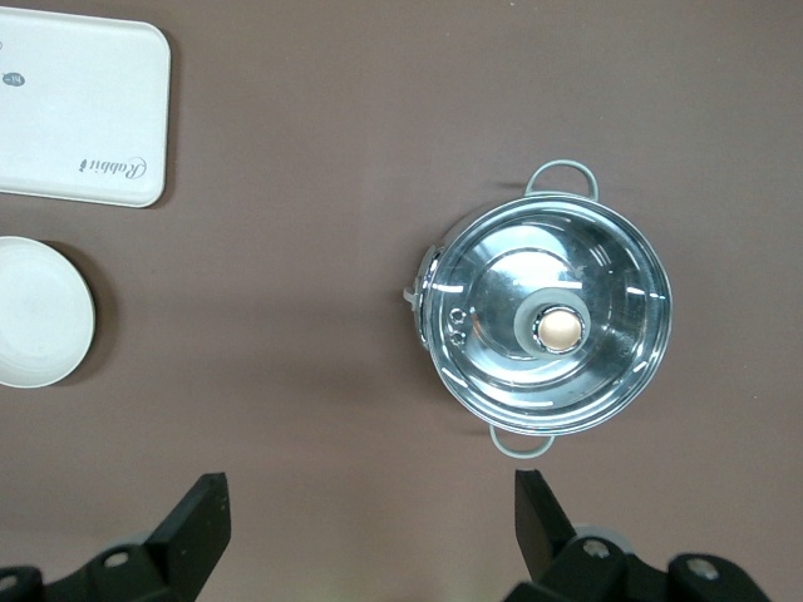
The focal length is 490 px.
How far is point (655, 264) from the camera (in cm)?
47.4
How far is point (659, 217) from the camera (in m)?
0.58
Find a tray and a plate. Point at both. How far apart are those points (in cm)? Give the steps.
Tray: pixel (75, 107), depth ~ 60.3 cm
Plate: pixel (38, 311), depth ~ 63.4 cm
Offset in the image plane ~ 26.7 cm
Depth offset = 63.4 - 60.3 = 3.1 cm
Straight-line distance = sqrt(offset in the image plane**2 + depth offset**2) = sqrt(26.7**2 + 3.1**2) = 26.9 cm
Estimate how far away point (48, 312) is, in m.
0.63
